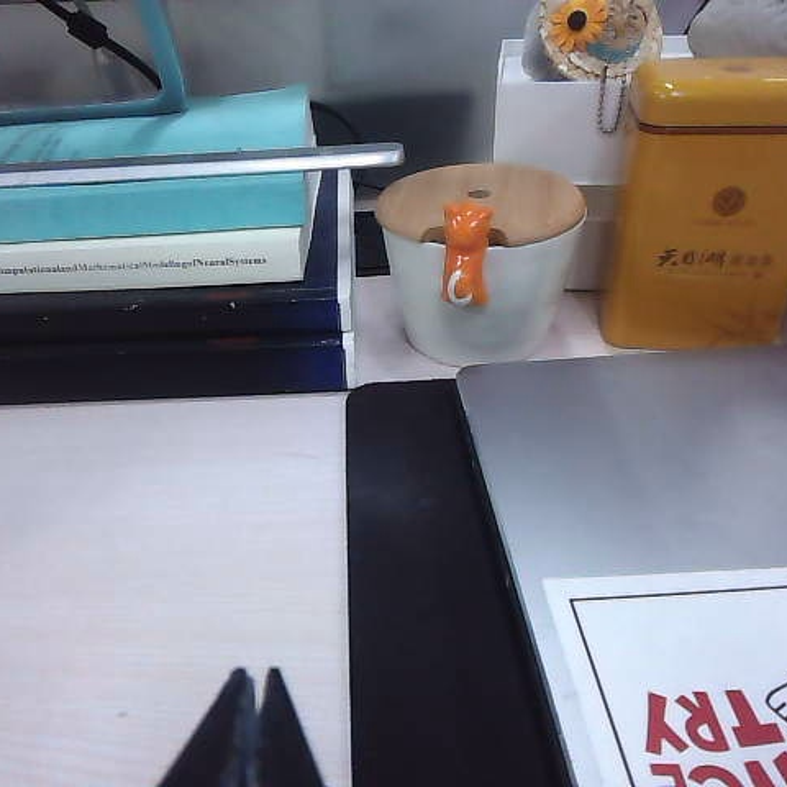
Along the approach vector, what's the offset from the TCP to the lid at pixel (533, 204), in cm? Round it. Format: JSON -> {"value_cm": 30}
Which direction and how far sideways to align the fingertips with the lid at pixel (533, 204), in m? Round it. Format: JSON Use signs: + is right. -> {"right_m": 0.10}
